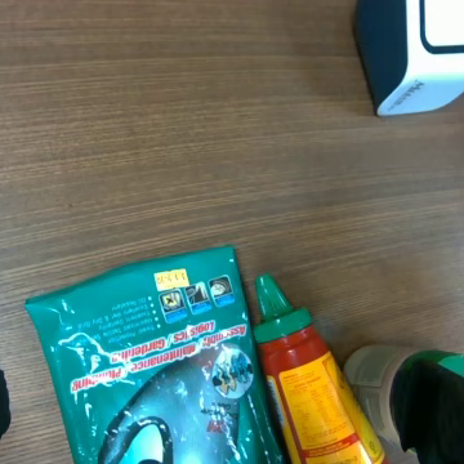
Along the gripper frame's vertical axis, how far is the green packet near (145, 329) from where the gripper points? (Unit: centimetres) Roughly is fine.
Down 10 centimetres
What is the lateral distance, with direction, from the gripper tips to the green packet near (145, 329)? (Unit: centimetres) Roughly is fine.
Left 4 centimetres
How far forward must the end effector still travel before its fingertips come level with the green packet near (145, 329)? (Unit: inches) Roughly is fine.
5 inches
